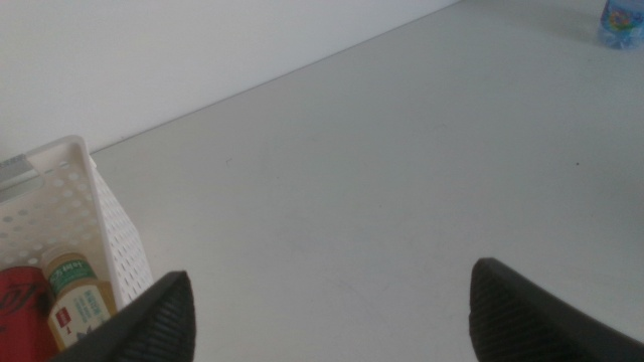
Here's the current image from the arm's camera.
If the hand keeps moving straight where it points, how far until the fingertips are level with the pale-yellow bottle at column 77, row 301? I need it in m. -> Looks like 0.236 m.
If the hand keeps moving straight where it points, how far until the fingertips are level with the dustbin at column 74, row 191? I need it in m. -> Looks like 0.326 m.
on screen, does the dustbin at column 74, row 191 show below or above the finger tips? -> The dustbin at column 74, row 191 appears above the finger tips in the photo.
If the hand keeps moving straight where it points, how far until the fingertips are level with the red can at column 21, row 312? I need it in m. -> Looks like 0.241 m.
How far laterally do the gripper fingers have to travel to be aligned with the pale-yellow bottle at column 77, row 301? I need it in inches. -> Approximately 8.5 in left.
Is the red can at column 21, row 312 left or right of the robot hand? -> Left.
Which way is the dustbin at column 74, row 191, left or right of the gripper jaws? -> Left, as far as I can tell.
